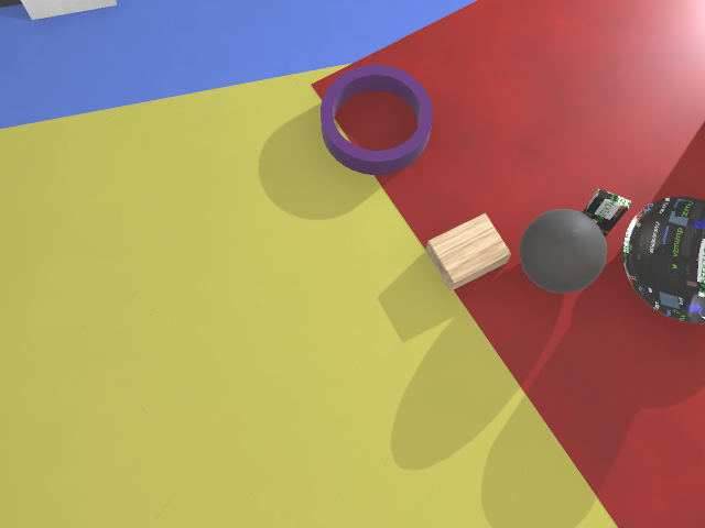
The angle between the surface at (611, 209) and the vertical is 1°.
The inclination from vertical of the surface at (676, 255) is 90°.
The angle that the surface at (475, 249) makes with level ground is 0°.
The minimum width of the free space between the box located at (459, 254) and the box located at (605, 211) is 6.7 centimetres.
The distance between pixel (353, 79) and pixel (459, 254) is 18.5 centimetres.
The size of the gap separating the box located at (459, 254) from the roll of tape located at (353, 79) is 7.6 centimetres.
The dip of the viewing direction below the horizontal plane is 69°.
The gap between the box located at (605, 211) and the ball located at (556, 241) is 0.7 centimetres.
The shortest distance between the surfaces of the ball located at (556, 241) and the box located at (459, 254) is 0.6 centimetres.
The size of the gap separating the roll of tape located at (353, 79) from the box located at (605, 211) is 14.4 centimetres.
